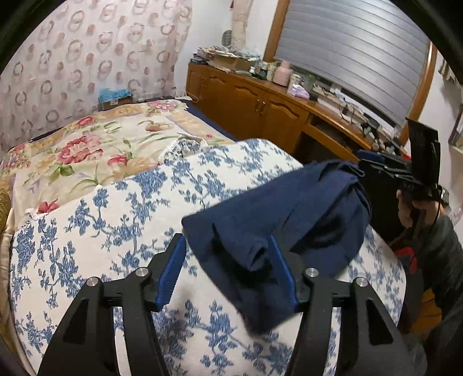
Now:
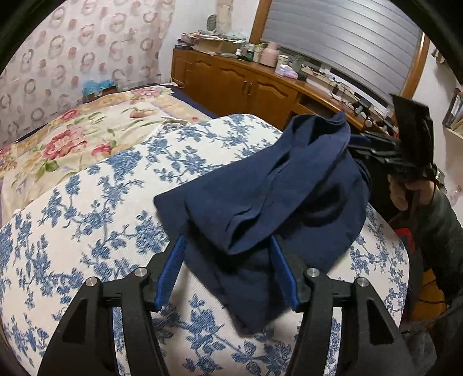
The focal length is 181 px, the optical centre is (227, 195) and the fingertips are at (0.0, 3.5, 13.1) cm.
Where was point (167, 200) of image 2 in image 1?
[195, 221]
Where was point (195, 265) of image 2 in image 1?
[216, 276]
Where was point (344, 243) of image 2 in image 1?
[342, 264]
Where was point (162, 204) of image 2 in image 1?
[189, 224]
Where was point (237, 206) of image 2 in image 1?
[259, 231]
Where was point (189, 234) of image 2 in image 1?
[213, 251]
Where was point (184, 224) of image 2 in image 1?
[208, 242]
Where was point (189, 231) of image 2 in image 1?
[213, 249]
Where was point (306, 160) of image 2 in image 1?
[316, 194]
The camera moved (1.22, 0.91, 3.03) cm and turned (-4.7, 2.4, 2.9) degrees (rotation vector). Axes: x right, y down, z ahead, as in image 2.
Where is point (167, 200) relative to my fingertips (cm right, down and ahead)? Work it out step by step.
Same point in image 1: (195, 221)
Lens distortion: small
Without the rotation = (195, 221) rotated by (4.7, -2.4, -2.9) degrees = (188, 208)
Shift in x = 188 - 167 = 21 px
Pixels from centre = 188 - 227 = -39 px
Depth = (focal length * move right - pixels from centre * move ahead) / shift = (181 * 1.22 - (-39) * 3.03) / 21 = (220.82 - (-118.17)) / 21 = 338.99 / 21 = 16.1 cm
Right of the camera: about -5.5 cm
Down from the camera: about 0.4 cm
Offset = (right, down, depth) - fingertips = (-5.5, 0.4, 16.1) - (0.0, 3.5, 13.1) = (-5.5, -3.1, 3.0) cm
Is that point where the fingertips would close? no
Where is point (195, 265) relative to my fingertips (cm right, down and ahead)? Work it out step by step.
Same point in image 1: (216, 276)
Lens distortion: too large to triangulate
Depth: about 13.8 cm
Right of the camera: about -2.6 cm
Down from the camera: about 5.7 cm
Offset = (right, down, depth) - fingertips = (-2.6, 5.7, 13.8) - (0.0, 3.5, 13.1) = (-2.6, 2.2, 0.7) cm
Is that point where the fingertips would close? no
